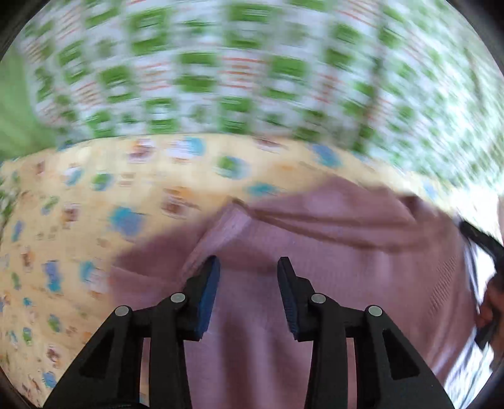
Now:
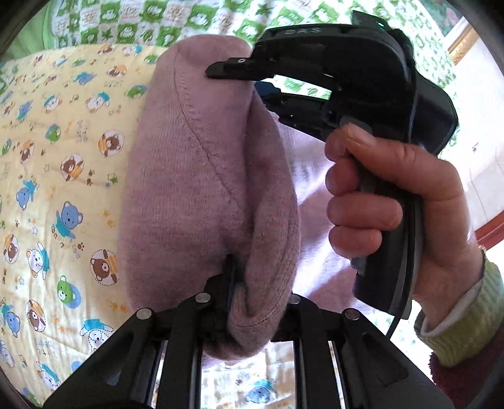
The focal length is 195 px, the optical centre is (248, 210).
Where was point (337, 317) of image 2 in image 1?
on the gripper
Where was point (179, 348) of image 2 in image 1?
on the gripper
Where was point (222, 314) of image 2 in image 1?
on the gripper
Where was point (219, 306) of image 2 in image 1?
on the gripper
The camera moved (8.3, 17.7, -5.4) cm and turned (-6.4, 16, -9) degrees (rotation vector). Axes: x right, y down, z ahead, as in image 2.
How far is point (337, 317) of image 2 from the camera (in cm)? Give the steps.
Same point in image 1: it moves with the camera, so can't triangulate
Depth by eye ≈ 6.8 cm
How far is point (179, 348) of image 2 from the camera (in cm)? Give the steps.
Same point in image 1: it moves with the camera, so can't triangulate
Depth by eye ≈ 5.0 cm
